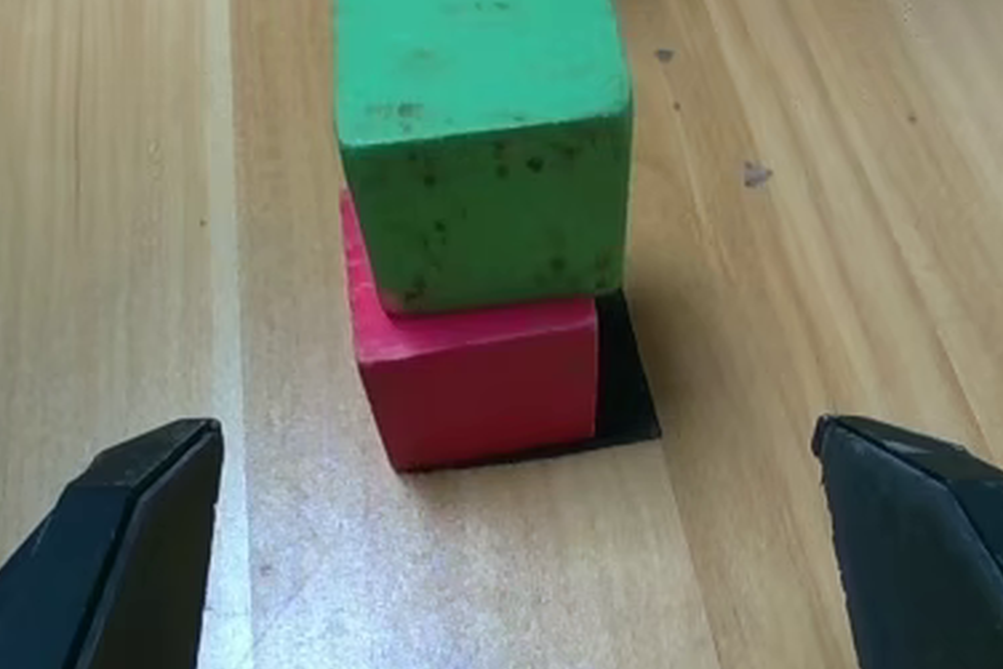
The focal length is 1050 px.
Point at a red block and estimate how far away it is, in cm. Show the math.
Location: (481, 382)
Edges: (353, 333), (594, 307)
Size in pixels = √((594 − 353)² + (333 − 307)²) = 242 px
True size ≈ 3.9 cm
Depth = focal length × true size / size in pixels = 1050 × 3.9 / 242 = 16.9 cm
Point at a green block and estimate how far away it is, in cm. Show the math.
Location: (481, 62)
Edges: (339, 145), (630, 103)
Size in pixels = √((630 − 339)² + (145 − 103)²) = 294 px
True size ≈ 3.8 cm
Depth = focal length × true size / size in pixels = 1050 × 3.8 / 294 = 13.6 cm
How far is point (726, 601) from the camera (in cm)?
17.9
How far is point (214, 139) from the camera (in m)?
0.251
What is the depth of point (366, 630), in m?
0.184
